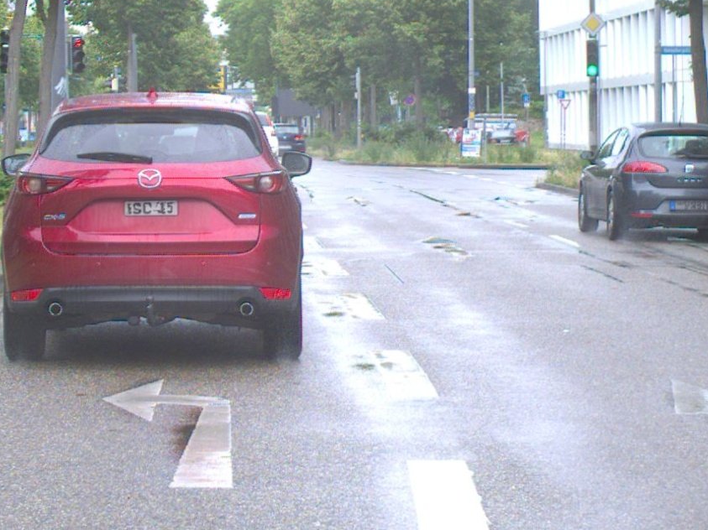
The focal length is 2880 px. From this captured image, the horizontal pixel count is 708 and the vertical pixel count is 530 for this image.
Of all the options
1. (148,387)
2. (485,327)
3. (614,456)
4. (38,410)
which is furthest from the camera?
(485,327)

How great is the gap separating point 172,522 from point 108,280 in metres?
5.75

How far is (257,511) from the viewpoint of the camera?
1129 centimetres

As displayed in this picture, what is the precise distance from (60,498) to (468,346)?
306 inches

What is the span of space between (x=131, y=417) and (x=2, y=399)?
1257mm

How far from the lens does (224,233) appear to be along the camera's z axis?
16538mm

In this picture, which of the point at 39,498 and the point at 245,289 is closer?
the point at 39,498

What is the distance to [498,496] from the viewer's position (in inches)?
465

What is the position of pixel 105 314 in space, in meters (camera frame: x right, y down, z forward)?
(-1.44, 0.28, 16.59)

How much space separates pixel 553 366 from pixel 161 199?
9.14 ft

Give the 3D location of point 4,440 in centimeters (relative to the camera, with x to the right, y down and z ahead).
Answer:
(-166, 83, 1366)

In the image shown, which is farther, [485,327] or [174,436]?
[485,327]

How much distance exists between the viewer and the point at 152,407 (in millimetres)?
14995

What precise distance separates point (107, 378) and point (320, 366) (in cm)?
128

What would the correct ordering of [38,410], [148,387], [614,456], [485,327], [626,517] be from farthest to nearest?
[485,327]
[148,387]
[38,410]
[614,456]
[626,517]

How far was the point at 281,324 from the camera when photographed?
17.1m

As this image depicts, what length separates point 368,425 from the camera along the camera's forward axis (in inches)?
563

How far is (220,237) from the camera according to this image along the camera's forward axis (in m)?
16.6

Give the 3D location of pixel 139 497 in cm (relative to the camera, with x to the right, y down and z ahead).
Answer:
(-86, 93, 1161)

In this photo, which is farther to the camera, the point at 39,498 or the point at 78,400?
the point at 78,400

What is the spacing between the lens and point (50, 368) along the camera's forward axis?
1703 centimetres

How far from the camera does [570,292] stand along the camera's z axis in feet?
80.6

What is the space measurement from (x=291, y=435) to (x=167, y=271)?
2737mm
